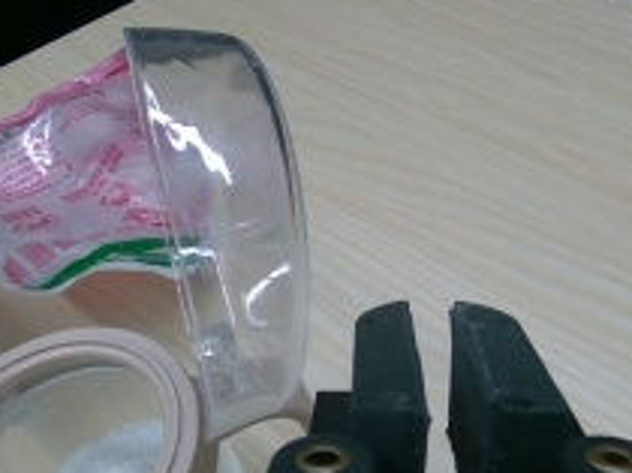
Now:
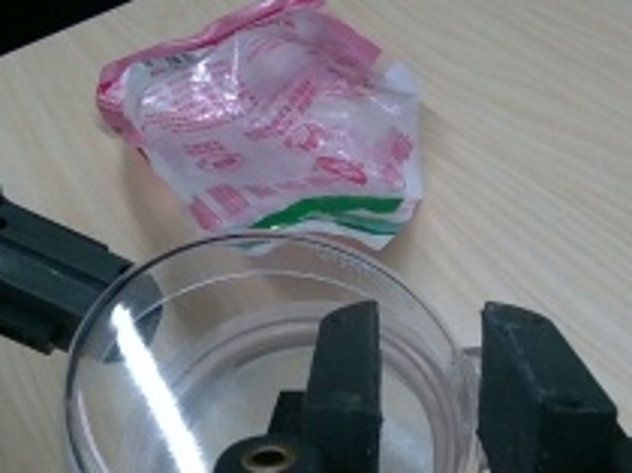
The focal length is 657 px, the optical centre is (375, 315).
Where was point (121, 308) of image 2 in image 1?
moved
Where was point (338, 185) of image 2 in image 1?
[143, 231]
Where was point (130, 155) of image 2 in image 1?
out of view
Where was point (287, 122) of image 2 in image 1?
[100, 182]
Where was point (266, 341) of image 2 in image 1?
[32, 364]
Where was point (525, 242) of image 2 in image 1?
[324, 259]
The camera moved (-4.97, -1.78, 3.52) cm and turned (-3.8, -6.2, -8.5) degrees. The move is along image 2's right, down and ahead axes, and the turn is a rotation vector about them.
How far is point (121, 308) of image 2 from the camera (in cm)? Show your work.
Same point in image 1: it moved, so can't triangulate
Estimated depth ≈ 14.3 cm
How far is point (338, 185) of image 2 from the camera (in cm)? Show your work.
Same point in image 1: (143, 231)
Lens distortion: small
Without the rotation = (143, 231) rotated by (3.8, 6.2, 8.5) degrees = (235, 162)
Shift in x = 235 - 338 = -103 px
Pixels from centre = 235 - 375 = -140 px
Depth = (focal length · move right - pixels from centre · move ahead) / shift = (657 · (-4.97) - (-140) · 3.52) / (-103) = (-3265.29 - (-492.8)) / (-103) = -2772.49 / (-103) = 26.9 cm
